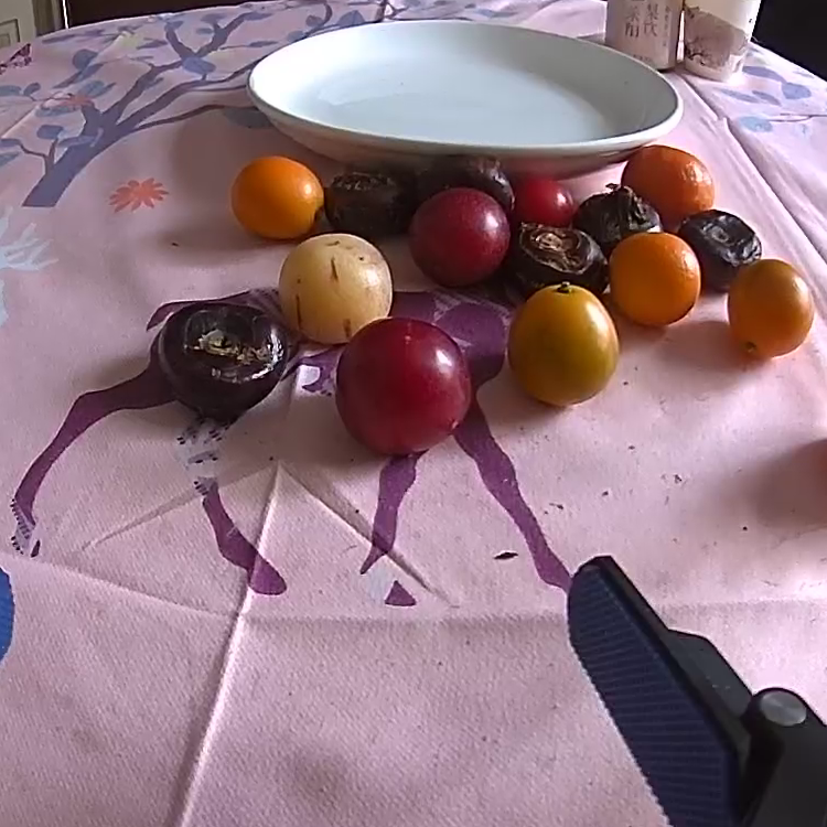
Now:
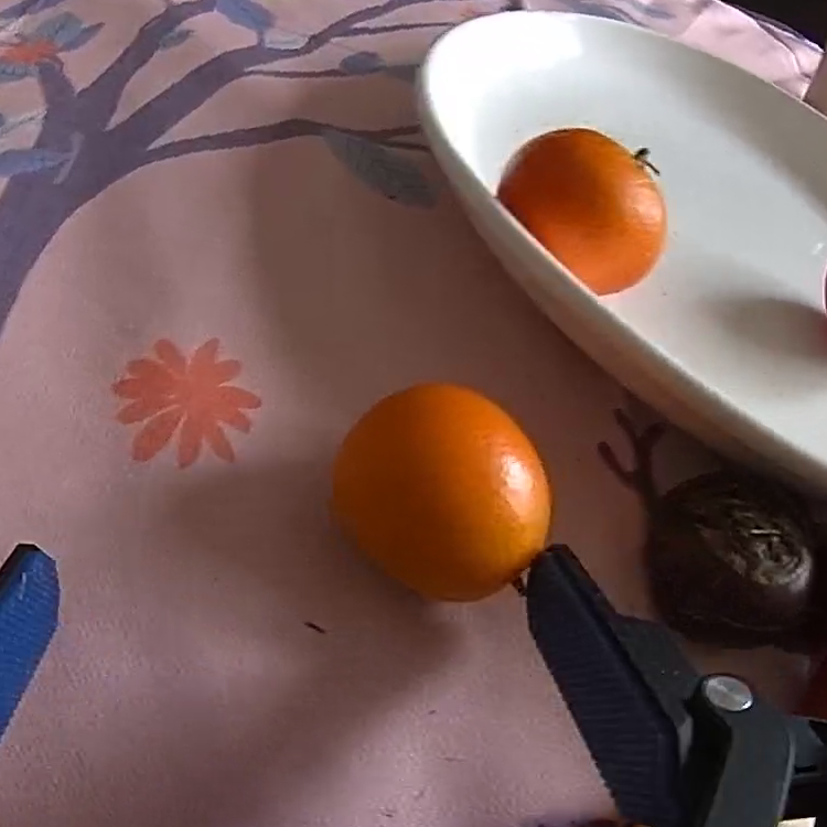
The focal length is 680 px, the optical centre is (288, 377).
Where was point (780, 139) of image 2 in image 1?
[536, 62]
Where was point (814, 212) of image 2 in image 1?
[565, 101]
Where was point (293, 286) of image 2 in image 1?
[191, 161]
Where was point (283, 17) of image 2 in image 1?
[221, 65]
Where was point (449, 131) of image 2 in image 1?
[258, 84]
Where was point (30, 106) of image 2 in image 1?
[77, 122]
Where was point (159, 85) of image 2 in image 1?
[142, 104]
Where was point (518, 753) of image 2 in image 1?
[252, 272]
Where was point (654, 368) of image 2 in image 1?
[310, 131]
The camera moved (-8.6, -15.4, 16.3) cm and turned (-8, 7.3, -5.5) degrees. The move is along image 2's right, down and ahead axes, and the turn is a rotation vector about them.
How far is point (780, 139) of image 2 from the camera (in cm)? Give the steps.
In image 1: (536, 62)
Lens distortion: too large to triangulate
Estimated depth ≈ 24.5 cm
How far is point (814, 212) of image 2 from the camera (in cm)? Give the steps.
In image 1: (565, 101)
Lens distortion: too large to triangulate
Estimated depth ≈ 22.7 cm
